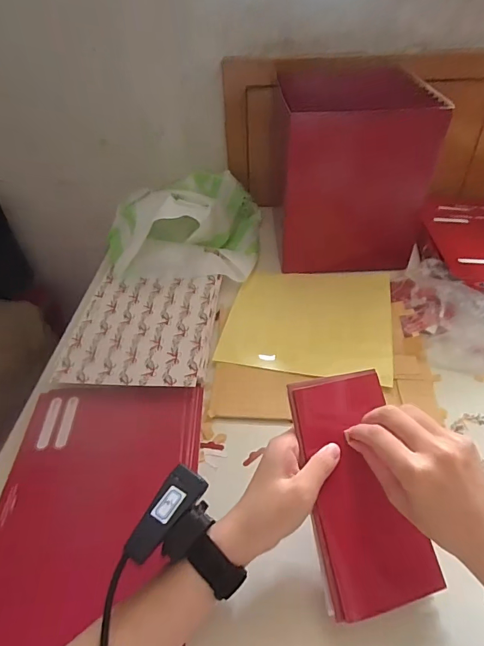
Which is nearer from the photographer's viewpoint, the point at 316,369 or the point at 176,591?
the point at 176,591

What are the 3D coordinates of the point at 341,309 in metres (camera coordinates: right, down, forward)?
(0.144, -0.019, 0.586)

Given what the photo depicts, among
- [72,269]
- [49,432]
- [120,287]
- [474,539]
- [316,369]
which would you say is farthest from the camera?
[72,269]

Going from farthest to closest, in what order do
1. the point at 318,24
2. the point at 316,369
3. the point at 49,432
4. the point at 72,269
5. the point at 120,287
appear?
the point at 72,269 → the point at 318,24 → the point at 120,287 → the point at 316,369 → the point at 49,432

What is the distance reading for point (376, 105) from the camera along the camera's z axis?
0.698 m

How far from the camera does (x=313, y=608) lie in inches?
12.70

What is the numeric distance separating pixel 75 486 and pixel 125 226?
378 millimetres

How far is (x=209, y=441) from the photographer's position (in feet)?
1.456

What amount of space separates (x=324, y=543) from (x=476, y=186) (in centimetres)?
86.4

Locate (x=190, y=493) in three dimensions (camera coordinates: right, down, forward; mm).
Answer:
(-38, 126, 301)

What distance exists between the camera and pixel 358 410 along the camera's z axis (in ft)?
1.161

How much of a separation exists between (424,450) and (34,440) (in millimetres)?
388

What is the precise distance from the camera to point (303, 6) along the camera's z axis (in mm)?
664

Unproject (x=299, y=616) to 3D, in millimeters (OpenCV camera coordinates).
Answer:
(45, 232, 321)

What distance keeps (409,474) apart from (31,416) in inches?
15.86

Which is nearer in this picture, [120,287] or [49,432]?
[49,432]

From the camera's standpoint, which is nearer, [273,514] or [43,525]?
[273,514]

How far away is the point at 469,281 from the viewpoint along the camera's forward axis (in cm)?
56.5

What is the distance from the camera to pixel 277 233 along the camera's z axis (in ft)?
2.529

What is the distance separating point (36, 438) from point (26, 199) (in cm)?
70.2

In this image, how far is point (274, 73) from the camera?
690 mm

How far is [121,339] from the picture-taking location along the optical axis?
52.5cm

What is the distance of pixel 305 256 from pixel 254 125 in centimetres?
25.6
